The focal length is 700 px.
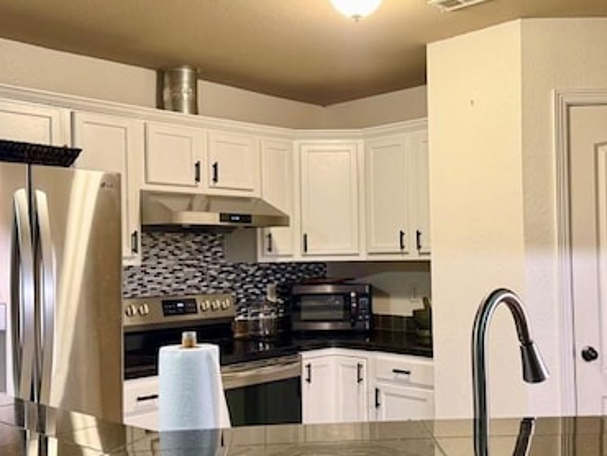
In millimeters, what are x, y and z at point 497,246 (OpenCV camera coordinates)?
(888, 86, 3133)

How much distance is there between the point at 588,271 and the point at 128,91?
2508 millimetres

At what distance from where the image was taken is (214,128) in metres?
3.86

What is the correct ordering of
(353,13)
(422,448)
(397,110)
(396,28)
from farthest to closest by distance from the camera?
(397,110)
(396,28)
(353,13)
(422,448)

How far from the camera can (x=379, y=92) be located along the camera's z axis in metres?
4.53

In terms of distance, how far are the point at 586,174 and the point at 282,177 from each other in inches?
70.0

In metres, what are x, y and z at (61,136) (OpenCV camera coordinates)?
(-1.08, -0.41, 3.24)

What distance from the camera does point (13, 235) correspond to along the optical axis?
2.64 metres

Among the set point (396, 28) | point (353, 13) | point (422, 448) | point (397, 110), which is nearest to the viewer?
point (422, 448)

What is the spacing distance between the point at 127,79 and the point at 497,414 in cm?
255

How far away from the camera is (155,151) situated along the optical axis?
359 cm

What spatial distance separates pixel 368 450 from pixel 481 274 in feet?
7.73

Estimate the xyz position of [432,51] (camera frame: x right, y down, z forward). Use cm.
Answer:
(63, -86, 341)

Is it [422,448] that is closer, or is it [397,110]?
[422,448]

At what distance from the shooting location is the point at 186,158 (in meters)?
3.72

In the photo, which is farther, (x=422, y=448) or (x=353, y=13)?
(x=353, y=13)

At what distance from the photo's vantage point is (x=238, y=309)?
4.32 meters

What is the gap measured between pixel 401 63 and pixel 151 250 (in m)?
1.72

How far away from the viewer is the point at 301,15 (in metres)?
3.03

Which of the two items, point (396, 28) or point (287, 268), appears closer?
point (396, 28)

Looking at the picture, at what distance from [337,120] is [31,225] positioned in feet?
8.56

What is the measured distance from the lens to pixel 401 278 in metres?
4.41

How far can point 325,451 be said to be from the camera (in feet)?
3.16
